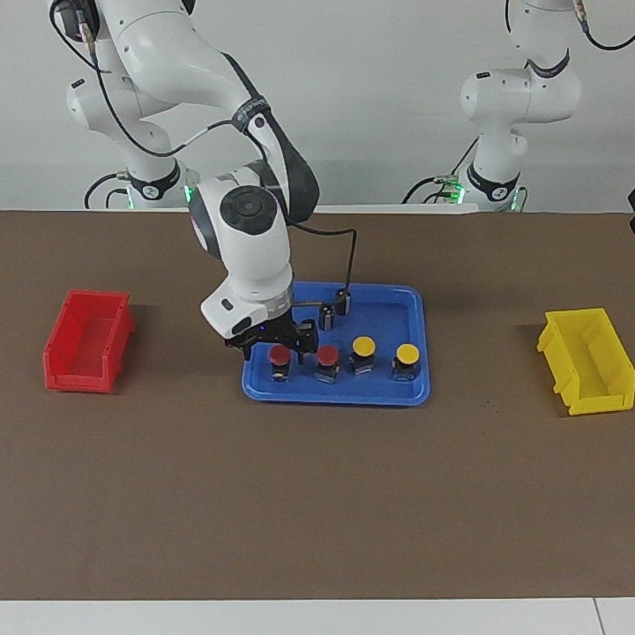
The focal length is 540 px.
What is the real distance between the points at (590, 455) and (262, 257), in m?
0.659
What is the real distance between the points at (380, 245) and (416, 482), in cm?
52.4
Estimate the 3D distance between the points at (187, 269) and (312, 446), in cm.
47.2
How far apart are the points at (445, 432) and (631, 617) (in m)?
0.364
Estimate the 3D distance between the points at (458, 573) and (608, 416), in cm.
39.6
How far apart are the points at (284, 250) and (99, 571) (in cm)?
55.3
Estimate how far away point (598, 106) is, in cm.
176.2
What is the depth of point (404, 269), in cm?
115.2
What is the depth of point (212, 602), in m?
0.777
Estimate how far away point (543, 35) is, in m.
1.016
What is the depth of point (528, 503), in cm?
86.8
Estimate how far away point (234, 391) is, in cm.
97.5
